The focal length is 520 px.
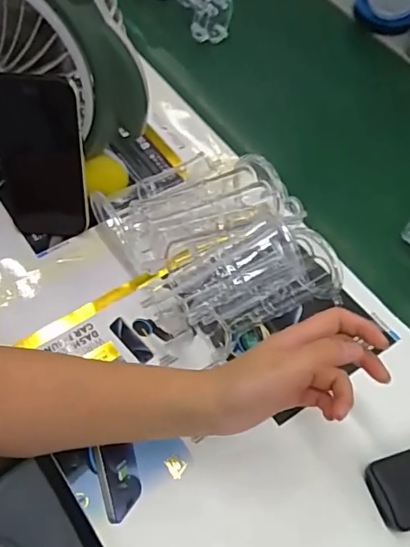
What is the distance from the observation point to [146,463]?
0.413 metres

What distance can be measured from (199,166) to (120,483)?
31.9 cm

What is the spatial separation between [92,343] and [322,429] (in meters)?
0.220

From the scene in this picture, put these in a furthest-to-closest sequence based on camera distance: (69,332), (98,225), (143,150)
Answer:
(143,150) > (98,225) > (69,332)

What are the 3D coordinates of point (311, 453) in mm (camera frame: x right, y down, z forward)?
(90, 157, 436)

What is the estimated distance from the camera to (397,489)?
0.407 metres

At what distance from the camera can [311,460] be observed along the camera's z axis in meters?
0.433

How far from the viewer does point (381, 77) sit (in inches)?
30.51

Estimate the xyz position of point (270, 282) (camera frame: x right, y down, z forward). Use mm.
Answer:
(57, 11, 462)

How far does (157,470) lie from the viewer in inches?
16.27

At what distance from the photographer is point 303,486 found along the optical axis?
1.391ft

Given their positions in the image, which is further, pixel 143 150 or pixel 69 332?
pixel 143 150

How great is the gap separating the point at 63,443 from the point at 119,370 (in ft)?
0.248

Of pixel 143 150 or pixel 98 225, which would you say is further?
pixel 143 150

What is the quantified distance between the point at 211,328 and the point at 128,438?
0.436 ft

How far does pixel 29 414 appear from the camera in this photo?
1.262ft

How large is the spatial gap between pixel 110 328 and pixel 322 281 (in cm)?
20.1

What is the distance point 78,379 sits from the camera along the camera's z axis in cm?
38.6

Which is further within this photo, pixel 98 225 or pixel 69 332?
pixel 98 225

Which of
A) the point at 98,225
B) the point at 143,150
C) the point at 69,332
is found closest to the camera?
the point at 69,332

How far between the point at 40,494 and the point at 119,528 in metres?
0.175

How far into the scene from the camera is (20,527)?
492mm

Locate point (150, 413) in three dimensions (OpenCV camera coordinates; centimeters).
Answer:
(-4.1, 10.5, 37.1)
